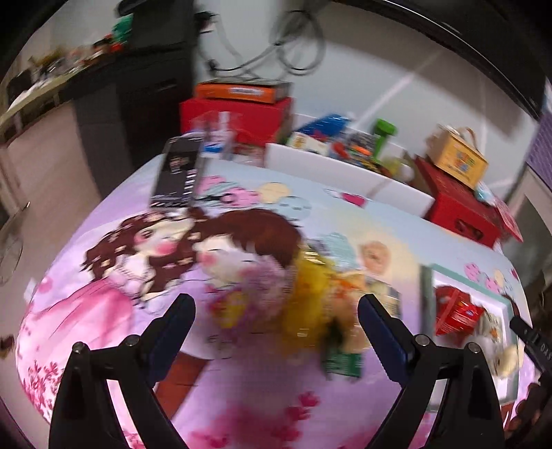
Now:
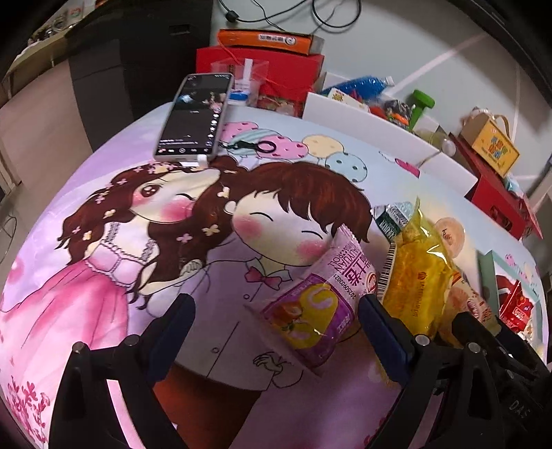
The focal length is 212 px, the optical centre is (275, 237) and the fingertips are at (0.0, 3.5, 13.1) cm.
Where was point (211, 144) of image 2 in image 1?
[188, 200]
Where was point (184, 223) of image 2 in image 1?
[169, 256]
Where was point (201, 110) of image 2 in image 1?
[181, 171]
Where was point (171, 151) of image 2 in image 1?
[161, 205]
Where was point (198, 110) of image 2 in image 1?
[179, 170]
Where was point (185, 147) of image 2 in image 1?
[170, 202]
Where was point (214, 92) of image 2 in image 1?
[190, 155]
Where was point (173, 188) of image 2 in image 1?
[162, 232]
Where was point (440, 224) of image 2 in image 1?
[366, 247]
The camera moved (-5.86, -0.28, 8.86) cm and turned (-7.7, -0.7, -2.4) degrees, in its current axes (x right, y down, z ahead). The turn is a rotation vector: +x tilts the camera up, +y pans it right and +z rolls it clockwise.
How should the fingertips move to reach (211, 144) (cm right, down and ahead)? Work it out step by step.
Match in image 1: (188, 200)
Lens distortion: too large to triangulate
Estimated depth ~ 21.2 cm
Right of the camera ~ -7.1 cm
Down from the camera ~ -10.3 cm
Offset = (right, down, depth) - fingertips = (-7.1, -10.3, 21.2) - (0.0, 3.5, 13.1) = (-7.1, -13.8, 8.1) cm
Is that point where the fingertips would close? no
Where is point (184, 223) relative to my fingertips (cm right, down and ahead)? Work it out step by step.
Match in image 1: (169, 256)
Lens distortion: too large to triangulate
Estimated depth ~ 16.5 cm
Right of the camera ~ -7.6 cm
Down from the camera ~ -1.2 cm
Offset = (right, down, depth) - fingertips = (-7.6, -1.2, 16.5) - (0.0, 3.5, 13.1) = (-7.6, -4.7, 3.4) cm
Is that point where the fingertips would close? no
